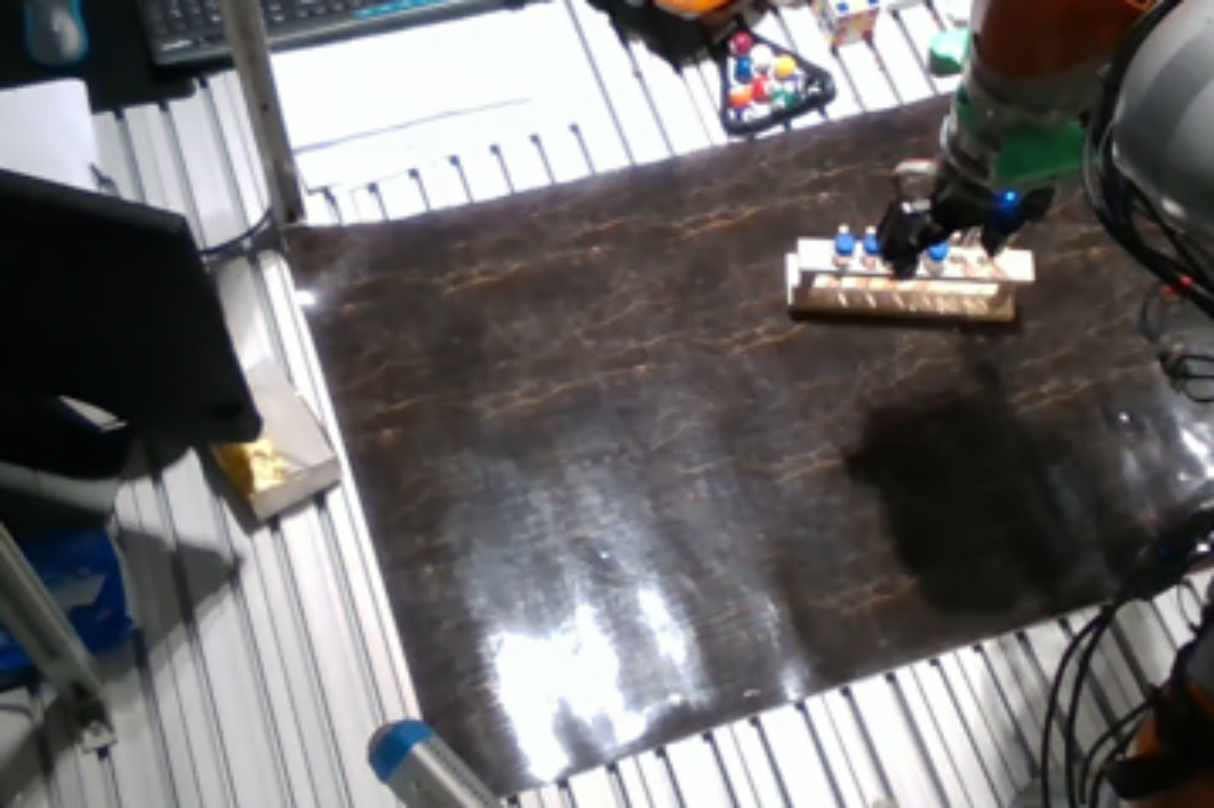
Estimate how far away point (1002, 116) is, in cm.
110.7
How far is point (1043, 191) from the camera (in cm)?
126.4
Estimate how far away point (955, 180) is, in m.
1.20
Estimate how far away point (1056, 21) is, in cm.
98.4
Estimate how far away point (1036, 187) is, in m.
1.27
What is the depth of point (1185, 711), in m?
0.95
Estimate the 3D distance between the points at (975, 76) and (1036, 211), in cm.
22.7
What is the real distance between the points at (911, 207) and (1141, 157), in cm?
35.9
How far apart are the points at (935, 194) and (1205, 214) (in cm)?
39.7
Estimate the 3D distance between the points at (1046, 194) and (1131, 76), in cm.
38.3
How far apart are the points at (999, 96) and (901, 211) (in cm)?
17.1
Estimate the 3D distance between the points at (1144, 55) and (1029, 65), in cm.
16.1
